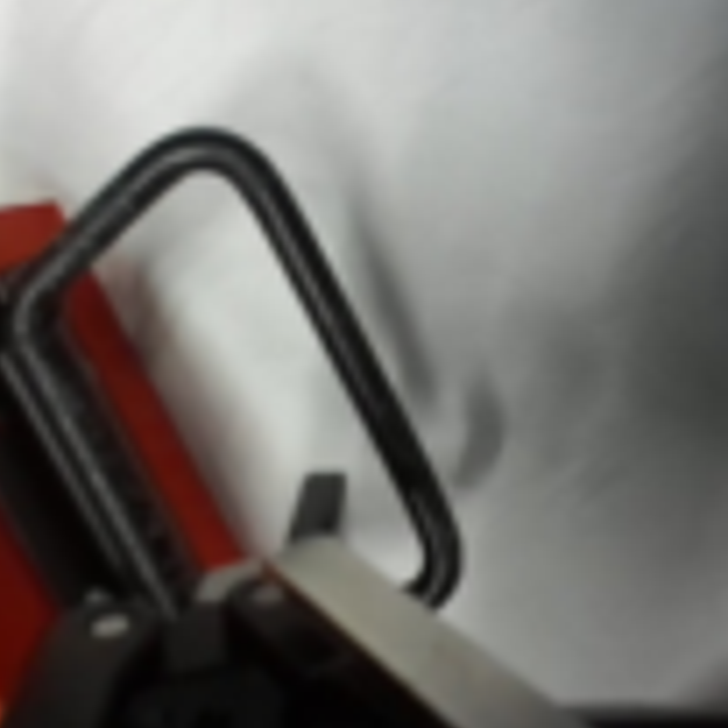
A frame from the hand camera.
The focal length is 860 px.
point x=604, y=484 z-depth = 18.8 centimeters.
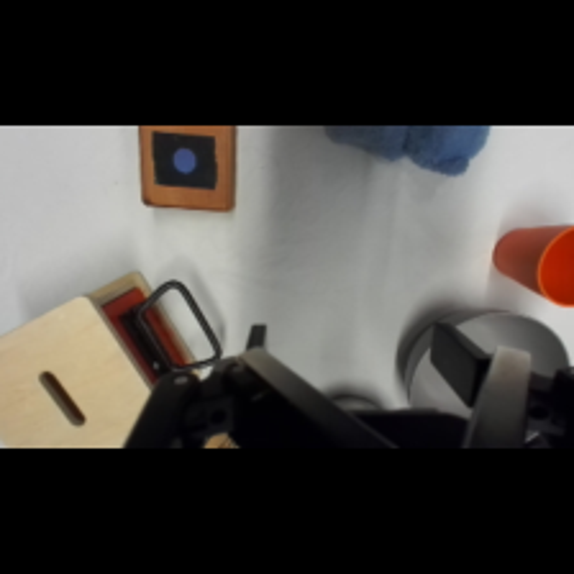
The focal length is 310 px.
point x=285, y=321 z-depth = 38.7 centimeters.
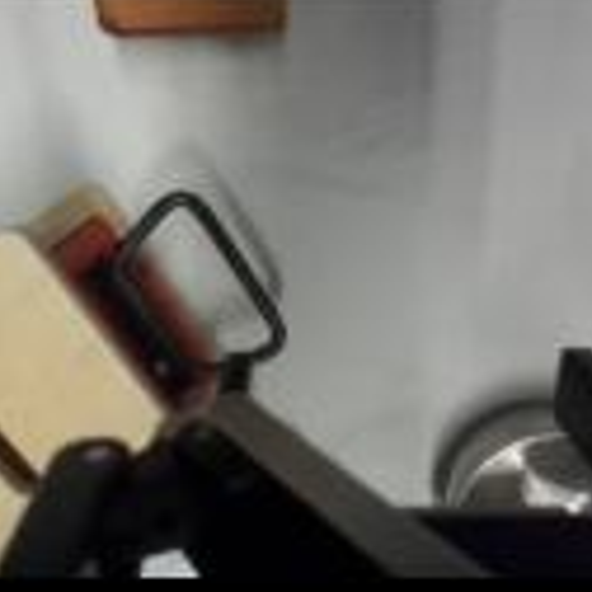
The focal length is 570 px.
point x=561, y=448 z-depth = 35.0 centimeters.
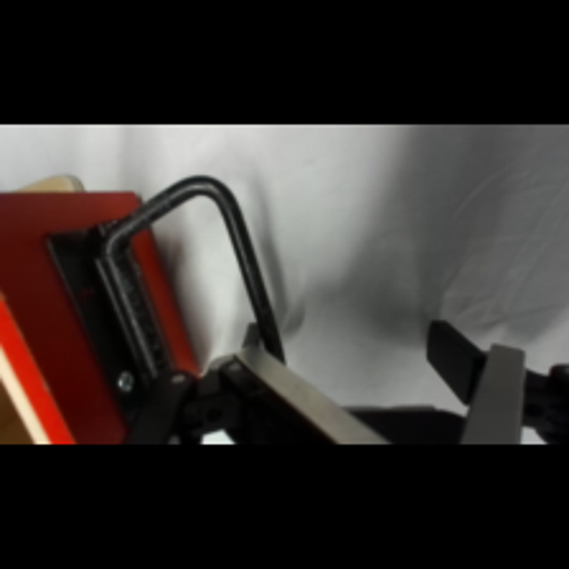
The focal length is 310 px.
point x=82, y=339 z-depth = 11.5 centimeters.
